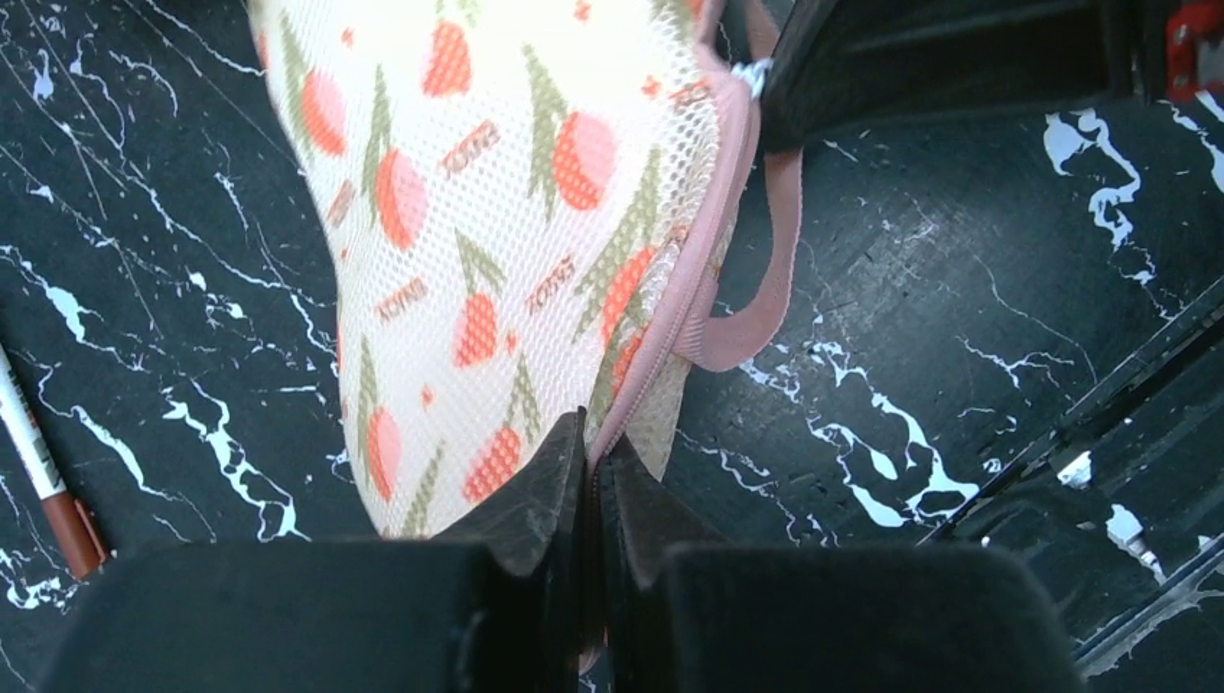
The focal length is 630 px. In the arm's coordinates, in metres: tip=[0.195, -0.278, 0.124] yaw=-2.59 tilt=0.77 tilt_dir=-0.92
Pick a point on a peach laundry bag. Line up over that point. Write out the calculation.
Peach laundry bag: at (520, 133)
Spot straight below the gripper: (624, 367)
Offset right in the image: about -0.025 m
Offset up in the image: about 0.078 m
Image right, in the arm's axes = (cos(yaw), sin(yaw)) = (cos(-2.59), sin(-2.59)) = (-0.852, -0.524)
Image up, in the arm's axes = (-sin(yaw), cos(yaw)) = (0.524, -0.852)
Move = offset right * image right + offset up * image up = -0.025 * (-0.852, -0.524) + 0.078 * (0.524, -0.852) = (0.062, -0.053) m
Target = tip + move = (0.195, -0.278) + (0.062, -0.053) = (0.257, -0.331) m
Length of the move = sqrt(0.062^2 + (-0.053)^2) = 0.082 m
Lined up before moving (within 0.02 m)? 0.082 >= 0.02, so no
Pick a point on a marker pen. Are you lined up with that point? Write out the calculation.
Marker pen: at (65, 511)
Spot straight below the gripper: (624, 367)
Offset right in the image: about -0.262 m
Offset up in the image: about -0.071 m
Image right, in the arm's axes = (cos(yaw), sin(yaw)) = (cos(-2.59), sin(-2.59)) = (-0.852, -0.524)
Image up, in the arm's axes = (-sin(yaw), cos(yaw)) = (0.524, -0.852)
Move = offset right * image right + offset up * image up = -0.262 * (-0.852, -0.524) + (-0.071) * (0.524, -0.852) = (0.186, 0.198) m
Target = tip + move = (0.195, -0.278) + (0.186, 0.198) = (0.381, -0.080) m
Length of the move = sqrt(0.186^2 + 0.198^2) = 0.272 m
Lined up (within 0.02 m)? 0.272 >= 0.02, so no
